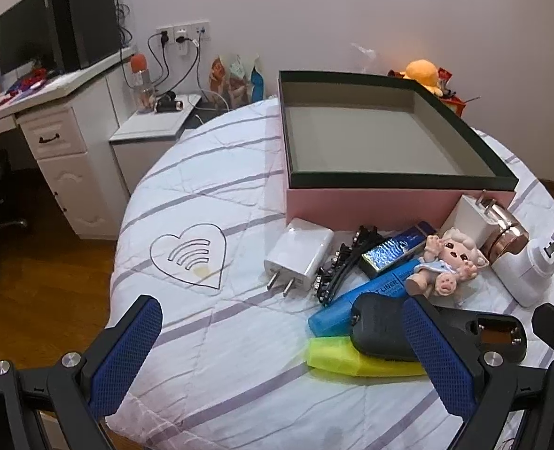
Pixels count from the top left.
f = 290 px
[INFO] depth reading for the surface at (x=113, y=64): 0.902 metres.
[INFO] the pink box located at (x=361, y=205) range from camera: 0.229 metres.
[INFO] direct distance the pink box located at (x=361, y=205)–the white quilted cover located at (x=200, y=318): 0.151 metres.
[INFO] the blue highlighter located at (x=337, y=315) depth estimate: 0.177 metres.
